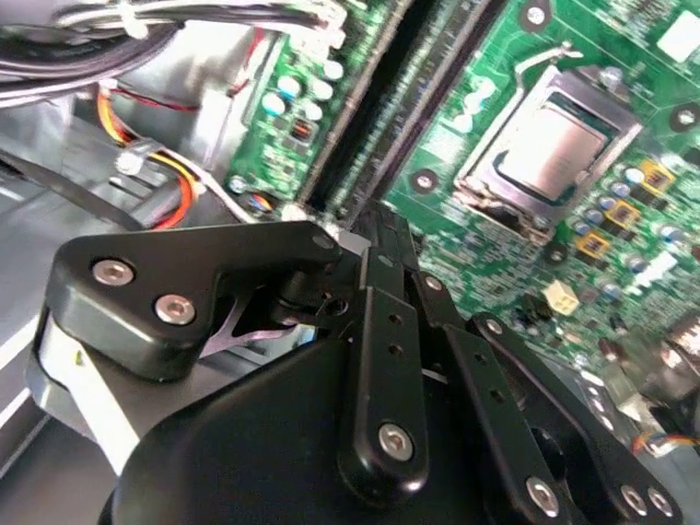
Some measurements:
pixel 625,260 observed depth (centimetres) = 20.6
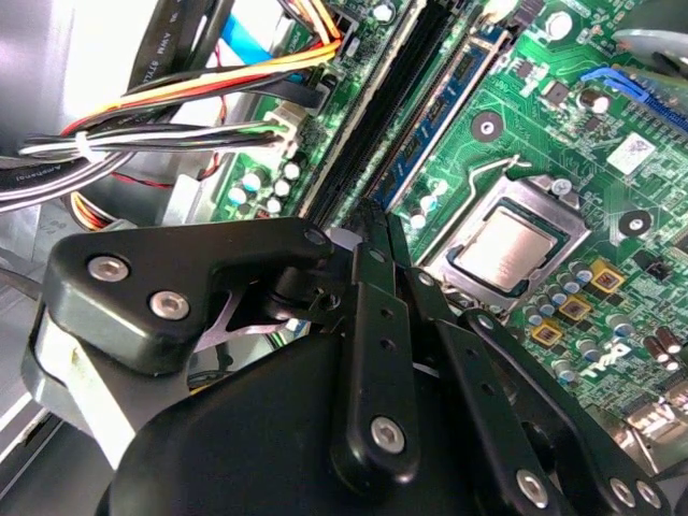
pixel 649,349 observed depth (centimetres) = 20.2
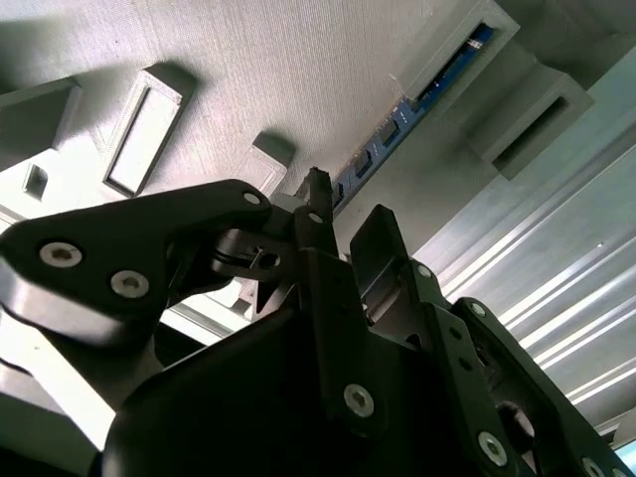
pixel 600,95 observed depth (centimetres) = 15.1
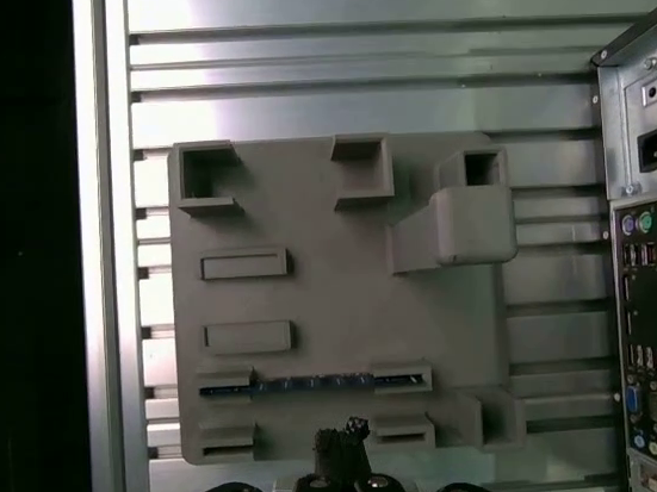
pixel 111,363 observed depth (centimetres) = 30.5
